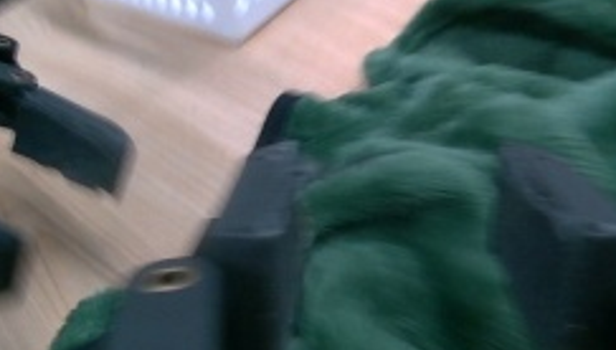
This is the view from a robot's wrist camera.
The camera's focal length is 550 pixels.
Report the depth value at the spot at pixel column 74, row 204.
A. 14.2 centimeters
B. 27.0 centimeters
B. 27.0 centimeters
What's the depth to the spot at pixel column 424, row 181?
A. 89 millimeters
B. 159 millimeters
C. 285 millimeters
B. 159 millimeters
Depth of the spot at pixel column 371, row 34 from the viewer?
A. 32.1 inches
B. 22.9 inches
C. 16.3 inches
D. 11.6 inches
D. 11.6 inches
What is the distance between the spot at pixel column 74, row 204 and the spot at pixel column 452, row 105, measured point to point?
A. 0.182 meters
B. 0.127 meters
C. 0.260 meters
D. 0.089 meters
A. 0.182 meters
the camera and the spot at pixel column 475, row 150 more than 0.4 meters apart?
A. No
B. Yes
A. No
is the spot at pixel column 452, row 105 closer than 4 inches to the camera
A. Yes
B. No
B. No
